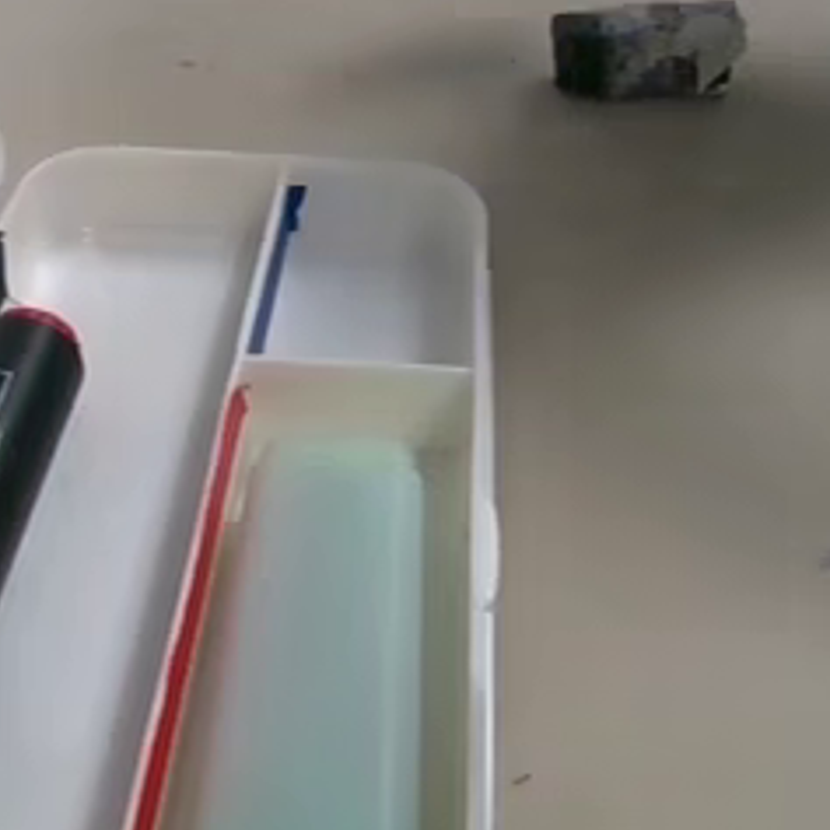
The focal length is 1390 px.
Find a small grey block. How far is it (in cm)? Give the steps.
Location: (642, 47)
Endpoints: (551, 50), (744, 50)
Span in the image = 744 - 551 = 193 px
Real span: about 4.1 cm
Depth = focal length * real span / span in the image = 1390 * 4.1 / 193 = 29.5 cm
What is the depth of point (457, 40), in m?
0.316
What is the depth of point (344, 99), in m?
0.295
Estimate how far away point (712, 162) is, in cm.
27.5
